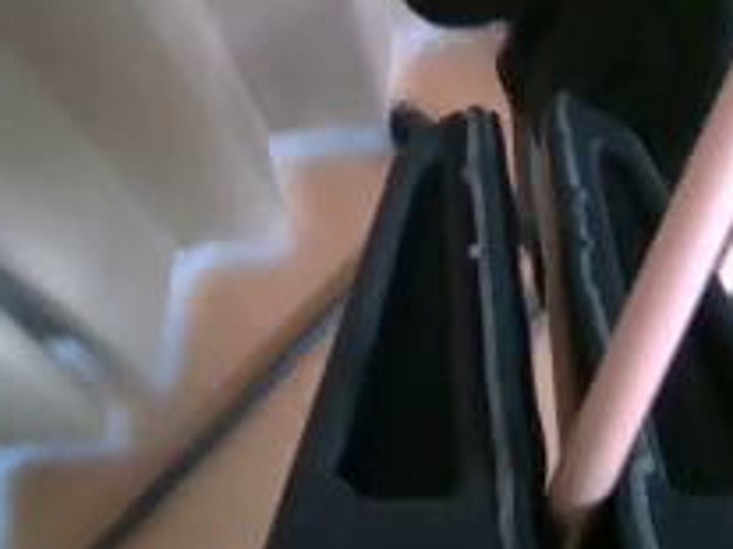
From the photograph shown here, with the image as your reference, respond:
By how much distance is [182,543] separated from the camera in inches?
47.45

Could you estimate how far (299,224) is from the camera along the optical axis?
131.6 centimetres

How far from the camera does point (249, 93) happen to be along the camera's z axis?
1.186 metres

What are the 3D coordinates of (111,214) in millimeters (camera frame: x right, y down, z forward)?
(-235, -58, 1097)

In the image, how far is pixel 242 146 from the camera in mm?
1119

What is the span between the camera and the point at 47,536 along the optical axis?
123.7 centimetres

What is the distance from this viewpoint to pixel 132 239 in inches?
45.12

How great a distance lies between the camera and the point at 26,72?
0.920 meters

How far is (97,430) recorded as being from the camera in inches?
48.52

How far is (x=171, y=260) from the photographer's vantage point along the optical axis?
4.099 ft

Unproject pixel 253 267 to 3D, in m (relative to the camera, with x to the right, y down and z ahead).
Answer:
(-0.123, -0.010, 1.306)
